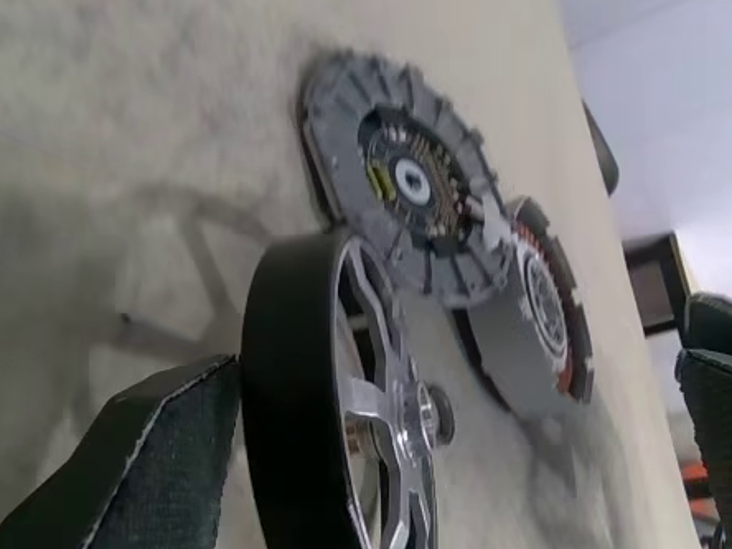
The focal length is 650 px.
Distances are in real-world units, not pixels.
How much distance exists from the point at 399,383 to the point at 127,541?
0.083 meters

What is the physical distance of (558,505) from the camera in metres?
0.295

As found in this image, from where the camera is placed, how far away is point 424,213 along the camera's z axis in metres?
0.213

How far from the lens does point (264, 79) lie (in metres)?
0.185

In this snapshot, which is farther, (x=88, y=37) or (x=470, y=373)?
(x=470, y=373)

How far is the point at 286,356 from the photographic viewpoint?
0.309 feet

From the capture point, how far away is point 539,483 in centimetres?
28.0

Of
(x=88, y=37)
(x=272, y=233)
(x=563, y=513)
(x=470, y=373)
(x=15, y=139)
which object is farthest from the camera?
(x=563, y=513)

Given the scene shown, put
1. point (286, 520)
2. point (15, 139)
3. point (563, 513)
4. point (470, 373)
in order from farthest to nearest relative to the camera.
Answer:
point (563, 513), point (470, 373), point (15, 139), point (286, 520)

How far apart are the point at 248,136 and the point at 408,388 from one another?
75 millimetres

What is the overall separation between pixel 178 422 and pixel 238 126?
0.101 metres

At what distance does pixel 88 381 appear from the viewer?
4.22 inches

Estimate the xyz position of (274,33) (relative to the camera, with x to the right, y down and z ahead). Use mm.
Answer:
(-26, -70, 198)

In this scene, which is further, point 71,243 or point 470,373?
point 470,373

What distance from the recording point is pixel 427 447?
0.499ft

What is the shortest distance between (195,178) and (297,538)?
8.7cm

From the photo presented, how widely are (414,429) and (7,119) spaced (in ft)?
0.320

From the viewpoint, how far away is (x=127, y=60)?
5.57 inches

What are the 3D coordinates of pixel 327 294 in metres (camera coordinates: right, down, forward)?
(-0.006, 0.003, 0.099)

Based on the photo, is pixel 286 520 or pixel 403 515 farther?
pixel 403 515

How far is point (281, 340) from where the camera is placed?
3.79 inches

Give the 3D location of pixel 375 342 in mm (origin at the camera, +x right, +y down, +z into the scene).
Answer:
(2, 14, 135)
